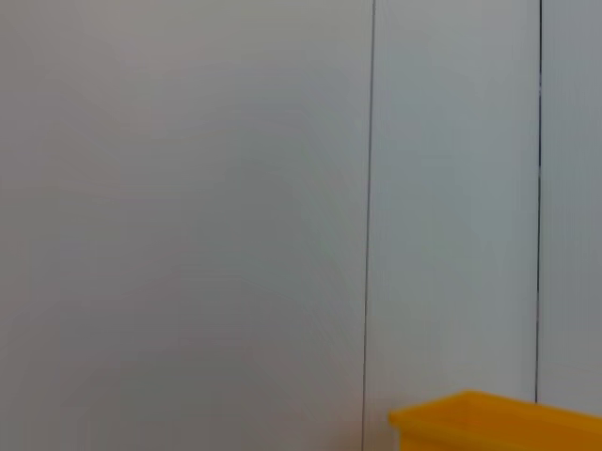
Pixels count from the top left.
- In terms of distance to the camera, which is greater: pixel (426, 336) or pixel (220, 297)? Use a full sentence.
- Of pixel (426, 336) and pixel (220, 297), the more remote from the camera is pixel (426, 336).
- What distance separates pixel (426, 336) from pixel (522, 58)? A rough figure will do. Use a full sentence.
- Pixel (426, 336) and pixel (522, 58) are 451 millimeters apart.
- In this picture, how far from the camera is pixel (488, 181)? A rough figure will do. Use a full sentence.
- The depth of pixel (488, 181) is 759 millimeters.
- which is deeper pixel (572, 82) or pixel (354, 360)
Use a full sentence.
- Of pixel (572, 82) and pixel (354, 360), the more distant from the viewpoint is pixel (572, 82).
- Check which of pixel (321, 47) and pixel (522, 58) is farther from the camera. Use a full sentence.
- Out of pixel (321, 47) and pixel (522, 58), the one further from the camera is pixel (522, 58).
